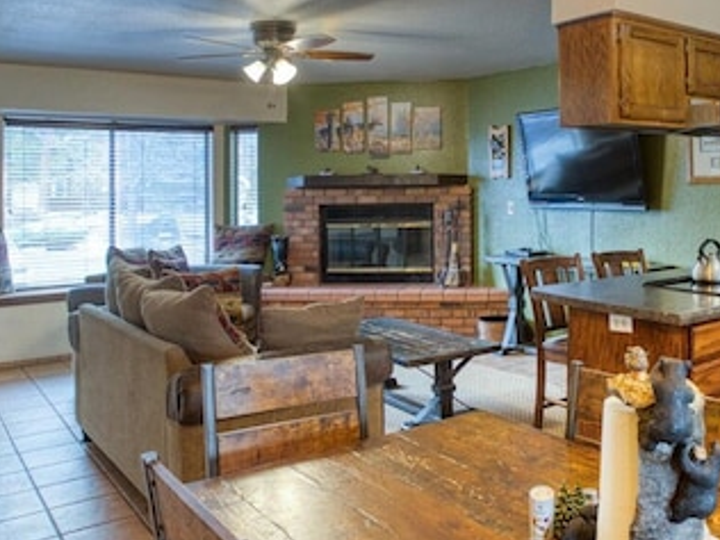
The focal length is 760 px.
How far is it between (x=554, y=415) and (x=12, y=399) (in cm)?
360

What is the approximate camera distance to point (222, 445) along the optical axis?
182 cm

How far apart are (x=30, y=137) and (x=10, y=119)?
8.0 inches

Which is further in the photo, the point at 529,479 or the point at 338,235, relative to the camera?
the point at 338,235

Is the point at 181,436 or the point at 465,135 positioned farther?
the point at 465,135

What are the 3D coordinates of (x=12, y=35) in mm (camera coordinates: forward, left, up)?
(5420, 2208, 1531)

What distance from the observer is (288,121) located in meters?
7.56

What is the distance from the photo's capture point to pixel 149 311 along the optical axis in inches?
129

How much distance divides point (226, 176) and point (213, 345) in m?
4.74

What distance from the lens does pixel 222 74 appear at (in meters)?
6.82

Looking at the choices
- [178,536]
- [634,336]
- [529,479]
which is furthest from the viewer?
[634,336]

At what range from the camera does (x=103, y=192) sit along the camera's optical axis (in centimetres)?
718

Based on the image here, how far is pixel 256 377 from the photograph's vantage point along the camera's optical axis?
1.87 meters

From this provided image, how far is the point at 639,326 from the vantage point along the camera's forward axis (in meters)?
2.91

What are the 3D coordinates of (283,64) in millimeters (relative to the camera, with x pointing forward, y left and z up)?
(4780, 439, 1250)

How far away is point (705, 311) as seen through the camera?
2.76m

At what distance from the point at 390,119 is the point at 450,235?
1.24 meters

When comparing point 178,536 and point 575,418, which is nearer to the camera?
point 178,536

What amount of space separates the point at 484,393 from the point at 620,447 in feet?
13.5

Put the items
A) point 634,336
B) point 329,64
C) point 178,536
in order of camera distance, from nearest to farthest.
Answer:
point 178,536 → point 634,336 → point 329,64

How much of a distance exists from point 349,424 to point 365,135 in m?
5.62

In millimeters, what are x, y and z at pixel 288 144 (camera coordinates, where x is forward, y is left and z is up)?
(7579, 653, 1212)

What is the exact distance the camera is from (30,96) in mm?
6504
